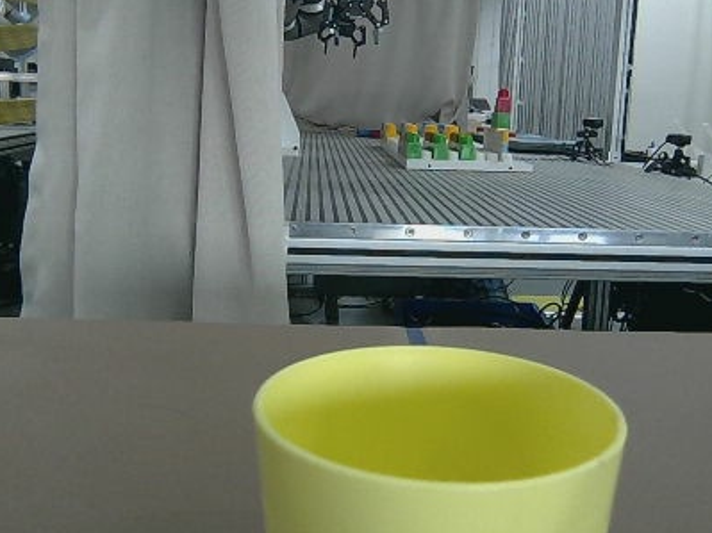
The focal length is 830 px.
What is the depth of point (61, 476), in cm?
32.4
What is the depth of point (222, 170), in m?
1.037
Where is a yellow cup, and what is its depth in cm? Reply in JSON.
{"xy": [372, 521], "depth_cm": 14.3}
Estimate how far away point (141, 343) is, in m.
0.488
